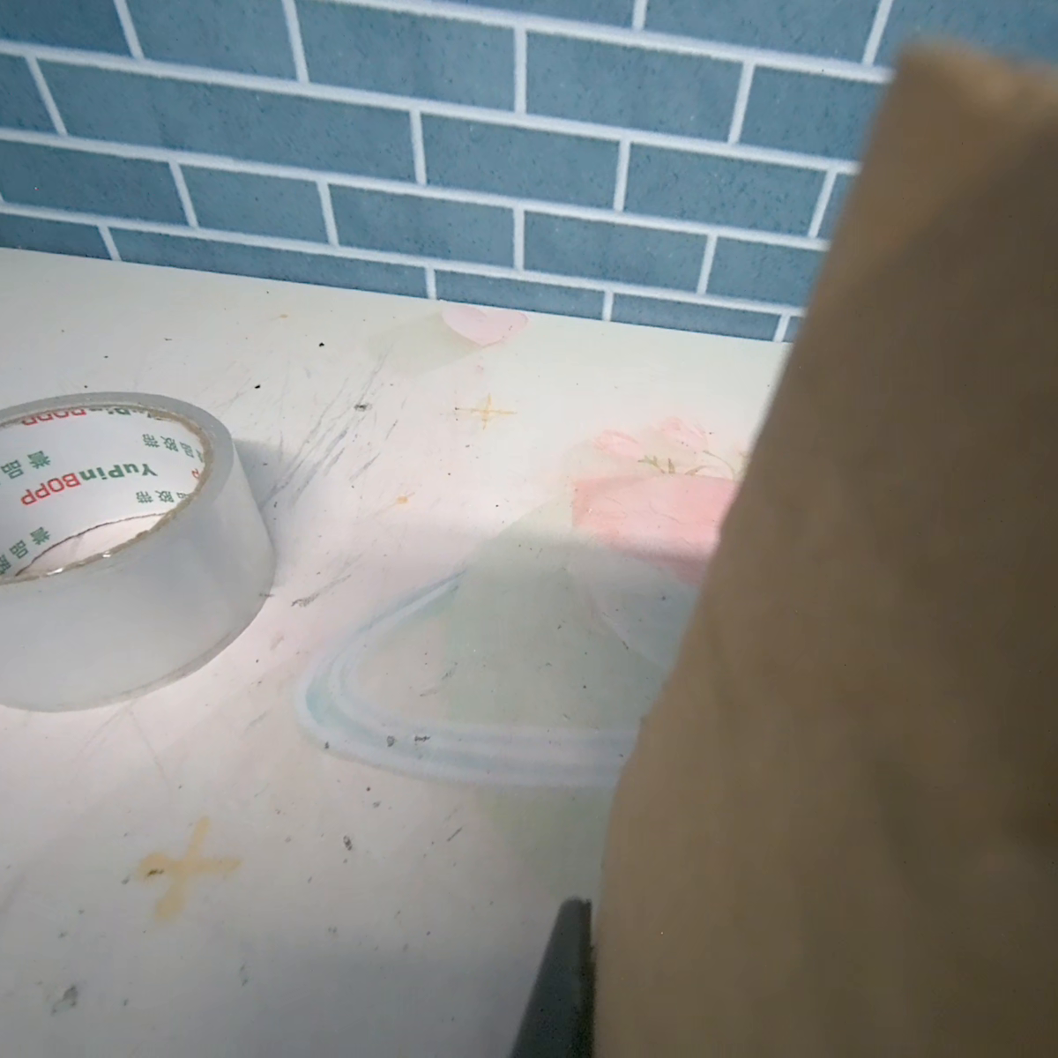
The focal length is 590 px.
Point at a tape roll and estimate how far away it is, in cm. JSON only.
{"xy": [59, 538], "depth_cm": 21.8}
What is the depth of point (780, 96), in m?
0.339
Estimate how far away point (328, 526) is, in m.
0.240
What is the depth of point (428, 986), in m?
0.141
